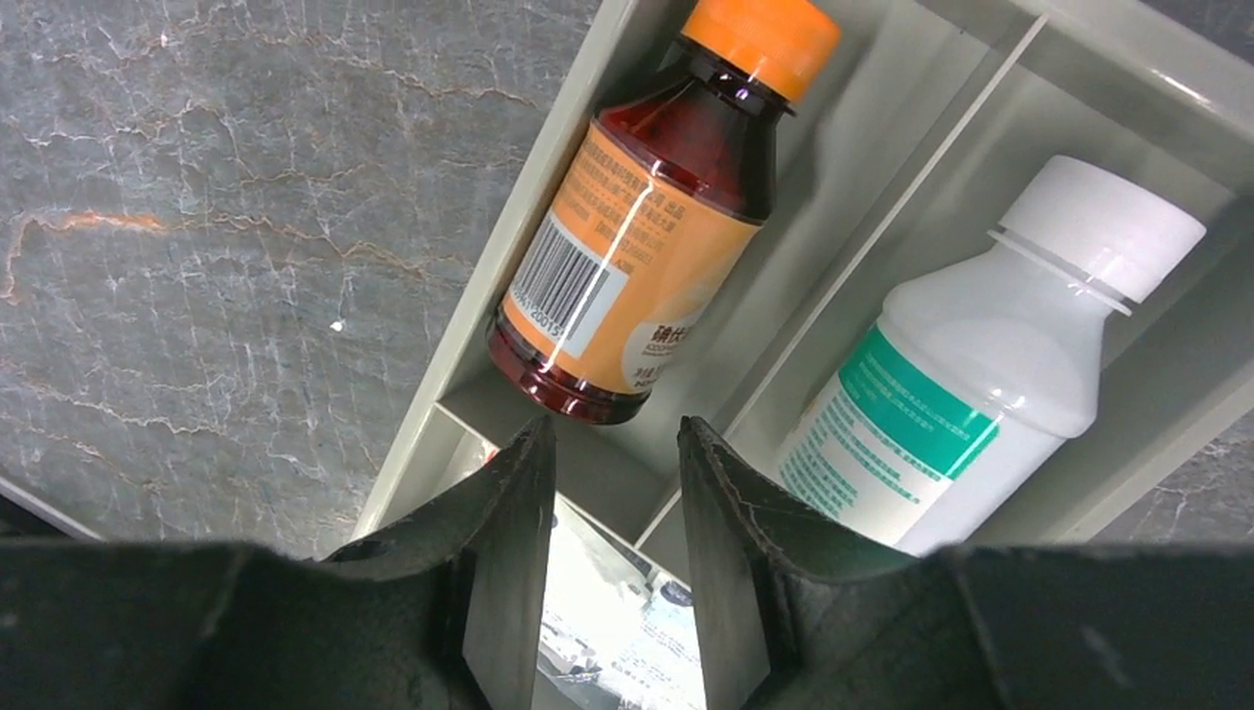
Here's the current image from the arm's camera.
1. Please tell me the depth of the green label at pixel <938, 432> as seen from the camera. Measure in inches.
4.9 inches.
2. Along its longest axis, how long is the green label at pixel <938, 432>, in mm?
31 millimetres.
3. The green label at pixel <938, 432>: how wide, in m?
0.015 metres.
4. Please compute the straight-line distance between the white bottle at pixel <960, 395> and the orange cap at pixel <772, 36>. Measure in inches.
3.0 inches.
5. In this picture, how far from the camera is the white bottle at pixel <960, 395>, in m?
0.121 metres.
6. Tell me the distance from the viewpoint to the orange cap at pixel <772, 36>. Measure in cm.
11.9 centimetres.
